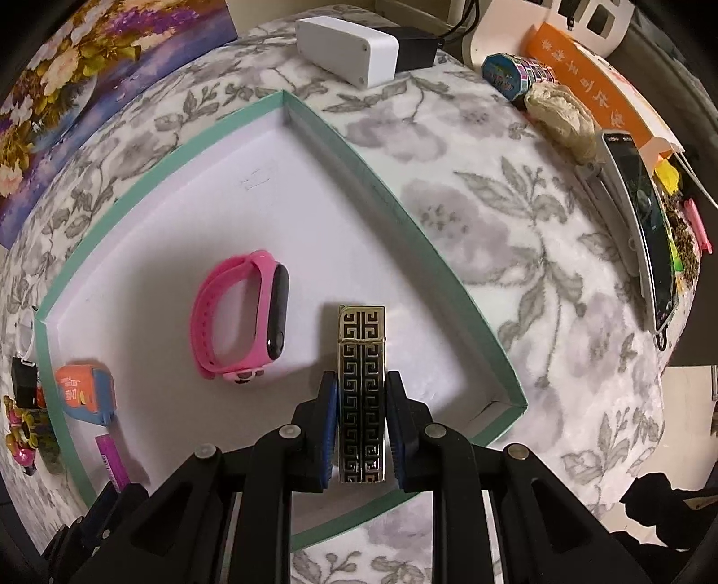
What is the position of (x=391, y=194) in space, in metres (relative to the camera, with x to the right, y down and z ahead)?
(0.015, -0.052, 0.117)

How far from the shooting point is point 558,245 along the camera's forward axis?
5.66 inches

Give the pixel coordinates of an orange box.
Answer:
(592,68)

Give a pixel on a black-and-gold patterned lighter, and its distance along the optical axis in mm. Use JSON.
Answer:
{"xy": [361, 342], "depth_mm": 115}

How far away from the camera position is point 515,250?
14.3 centimetres

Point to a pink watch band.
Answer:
(242, 319)

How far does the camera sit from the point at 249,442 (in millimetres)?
124

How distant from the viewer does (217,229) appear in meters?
0.147

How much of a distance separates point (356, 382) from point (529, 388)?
3.89 inches

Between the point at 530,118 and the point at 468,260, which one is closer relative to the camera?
the point at 468,260

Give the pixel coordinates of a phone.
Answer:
[646, 225]

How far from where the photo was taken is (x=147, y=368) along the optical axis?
0.132 metres

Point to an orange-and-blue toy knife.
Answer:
(83, 393)

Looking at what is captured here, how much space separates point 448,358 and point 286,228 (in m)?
0.111

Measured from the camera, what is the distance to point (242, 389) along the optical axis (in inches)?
5.09

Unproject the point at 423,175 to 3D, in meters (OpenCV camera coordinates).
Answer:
(0.041, -0.082, 0.153)

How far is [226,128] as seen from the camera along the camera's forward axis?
0.453 feet

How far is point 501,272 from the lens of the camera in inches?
5.53

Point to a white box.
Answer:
(345, 45)

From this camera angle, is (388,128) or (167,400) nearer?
(167,400)

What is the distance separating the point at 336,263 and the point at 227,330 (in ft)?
0.224

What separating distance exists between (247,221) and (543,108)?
9.82 inches

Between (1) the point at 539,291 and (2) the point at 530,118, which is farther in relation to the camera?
(2) the point at 530,118
